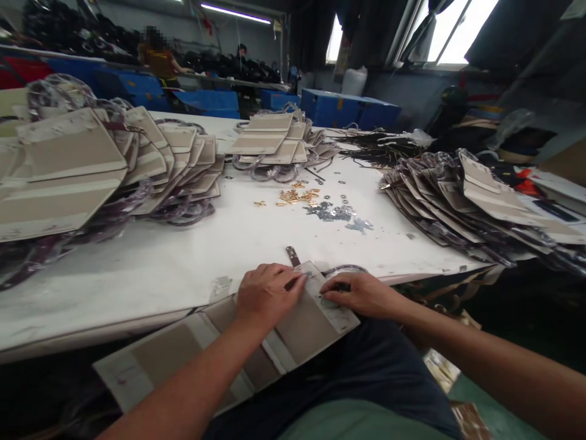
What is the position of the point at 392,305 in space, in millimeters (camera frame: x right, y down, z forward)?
(140, 159, 249)

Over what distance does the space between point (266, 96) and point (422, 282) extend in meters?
4.64

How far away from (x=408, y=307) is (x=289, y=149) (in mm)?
697

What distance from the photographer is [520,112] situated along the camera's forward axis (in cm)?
100.3

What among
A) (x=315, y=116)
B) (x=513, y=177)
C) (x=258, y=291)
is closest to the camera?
(x=258, y=291)

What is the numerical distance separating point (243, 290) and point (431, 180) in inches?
30.25

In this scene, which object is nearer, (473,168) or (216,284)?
(216,284)

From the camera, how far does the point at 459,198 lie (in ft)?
1.87

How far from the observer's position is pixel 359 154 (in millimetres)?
1085

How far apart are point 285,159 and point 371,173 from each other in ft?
1.49

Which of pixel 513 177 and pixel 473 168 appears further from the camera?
pixel 513 177

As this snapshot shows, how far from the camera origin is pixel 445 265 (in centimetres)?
43.5

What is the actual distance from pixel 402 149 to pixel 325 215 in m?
1.05

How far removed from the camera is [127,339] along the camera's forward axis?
339 mm

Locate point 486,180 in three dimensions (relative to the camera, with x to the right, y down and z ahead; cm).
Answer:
(70.9, -19.5, 61.1)

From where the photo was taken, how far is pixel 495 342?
0.20 meters

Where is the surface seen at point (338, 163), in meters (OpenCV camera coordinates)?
(0.233, -0.380, 0.947)

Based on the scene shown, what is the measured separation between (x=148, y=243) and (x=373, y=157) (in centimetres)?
110.8

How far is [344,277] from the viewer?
31.2 centimetres

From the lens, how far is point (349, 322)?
0.34 meters

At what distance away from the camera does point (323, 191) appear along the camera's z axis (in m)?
0.70

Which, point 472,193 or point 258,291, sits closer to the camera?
point 258,291

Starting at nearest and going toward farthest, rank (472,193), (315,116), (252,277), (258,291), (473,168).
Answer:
(258,291)
(252,277)
(472,193)
(473,168)
(315,116)
